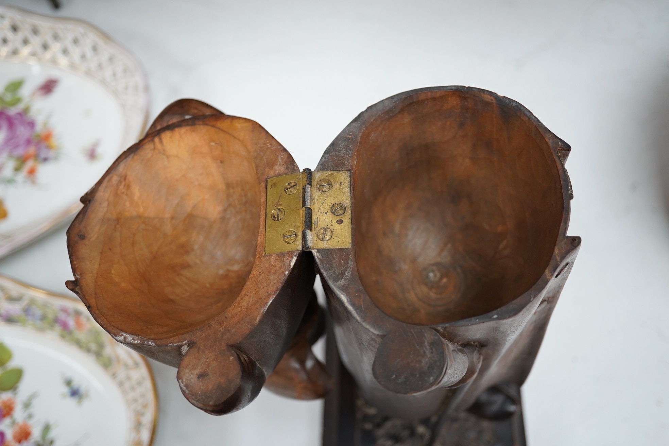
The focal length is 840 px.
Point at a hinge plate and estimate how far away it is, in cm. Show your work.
Position in the image: (308, 211)
Edge pixels: (265, 232), (350, 191)
Size in pixels = √((350 - 265)² + (232 - 191)²) = 94 px
Actual size ≈ 3.4 cm
Distance = focal length × actual size / size in pixels = 840 × 3.4 / 94 = 30.4 cm
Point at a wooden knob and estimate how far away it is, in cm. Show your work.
Position in the image: (417, 361)
Edge pixels: (373, 362), (468, 361)
Size in pixels = √((468 - 373)² + (362 - 361)²) = 95 px
Actual size ≈ 3.1 cm
Distance = focal length × actual size / size in pixels = 840 × 3.1 / 95 = 27.4 cm
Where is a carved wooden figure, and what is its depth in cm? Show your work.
Position in the image: (373, 239)
Edge pixels: (71, 259), (577, 246)
Size in pixels = √((577 - 71)² + (259 - 246)²) = 506 px
Actual size ≈ 20.2 cm
Distance = focal length × actual size / size in pixels = 840 × 20.2 / 506 = 33.5 cm
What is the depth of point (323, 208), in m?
0.305
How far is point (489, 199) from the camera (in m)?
0.361
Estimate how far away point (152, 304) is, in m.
0.334
